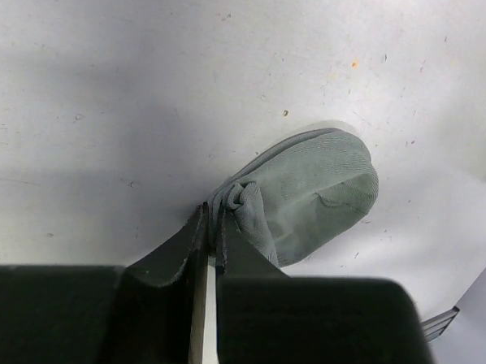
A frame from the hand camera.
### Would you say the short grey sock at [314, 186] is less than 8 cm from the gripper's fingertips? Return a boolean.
True

